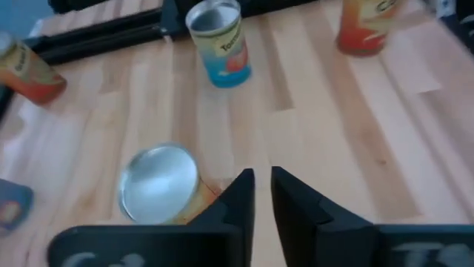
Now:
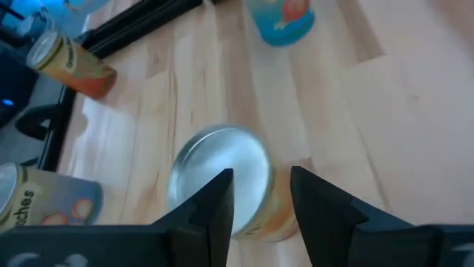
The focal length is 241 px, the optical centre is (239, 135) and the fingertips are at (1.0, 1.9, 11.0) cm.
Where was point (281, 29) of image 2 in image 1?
[224, 76]
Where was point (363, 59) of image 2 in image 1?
[279, 109]
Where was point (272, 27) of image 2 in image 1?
[217, 73]
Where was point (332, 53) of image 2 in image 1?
[259, 101]
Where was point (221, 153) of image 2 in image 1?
[163, 165]
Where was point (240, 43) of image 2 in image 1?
[191, 79]
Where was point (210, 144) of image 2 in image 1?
[156, 157]
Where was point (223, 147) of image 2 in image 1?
[166, 161]
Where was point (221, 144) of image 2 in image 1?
[164, 159]
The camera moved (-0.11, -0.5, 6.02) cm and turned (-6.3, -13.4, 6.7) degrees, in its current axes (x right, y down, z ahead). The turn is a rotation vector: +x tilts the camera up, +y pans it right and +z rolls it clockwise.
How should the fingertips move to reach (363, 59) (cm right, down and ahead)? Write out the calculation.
Same point in image 1: (279, 109)
Lens distortion: small
Corrected for the turn = (279, 109) rotated by (6.3, 13.4, -6.7) degrees = (336, 70)
Parallax in x = 336 - 363 = -27 px
Pixels from centre = 336 - 239 = 97 px
Depth = (focal length * move right - pixels from centre * move ahead) / parallax = (241 * (-0.11) - 97 * 6.02) / (-27) = (-26.51 - 583.94) / (-27) = -610.45 / (-27) = 22.6 cm
Right of the camera ~ 11.8 cm
Down from the camera ~ -7.2 cm
Offset = (right, down, depth) - fingertips = (11.8, -7.2, 22.6) - (1.0, 1.9, 11.0) = (10.8, -9.1, 11.6) cm
Between the fingers? no
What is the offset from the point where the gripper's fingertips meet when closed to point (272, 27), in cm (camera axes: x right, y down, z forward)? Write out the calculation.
Same point in image 1: (217, 73)
Lens distortion: small, but the shift is too small to rely on once the turn is undone
Depth ~ 25.1 cm
Right of the camera ~ 3.5 cm
Down from the camera ~ -11.4 cm
Offset = (right, down, depth) - fingertips = (3.5, -11.4, 25.1) - (1.0, 1.9, 11.0) = (2.5, -13.3, 14.1) cm
Between the fingers? no
